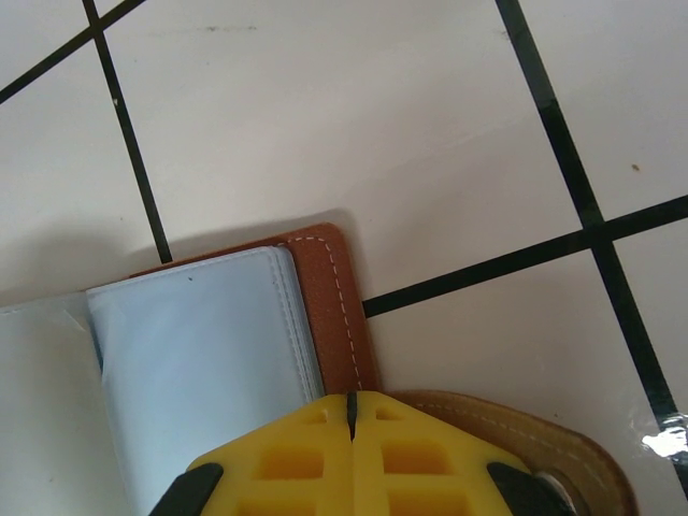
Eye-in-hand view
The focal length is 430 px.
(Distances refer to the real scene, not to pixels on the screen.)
The spot at (137,159) from the spot at (89,281), distance? Reply in plain English. Answer: Around 0.040 m.
Find the depth of the spot at (176,414). Reply in plain English. Answer: About 0.107 m.
How far is the spot at (89,281) from me, looking through this camera? Reply in plain English. Answer: Around 0.126 m.
What's the z-distance of the spot at (137,159) from the camera? Reply in plain English. Answer: 0.118 m, roughly.
Under 0.06 m from the camera, the spot at (244,291)? (Y/N) Answer: N
What's the as-the-crow-flies distance from the spot at (441,456) to the spot at (244,291)? Reply in plain English. Answer: Estimated: 0.056 m.
depth from camera for the spot at (441,456)
Reply in plain English. Answer: I'd say 0.069 m.
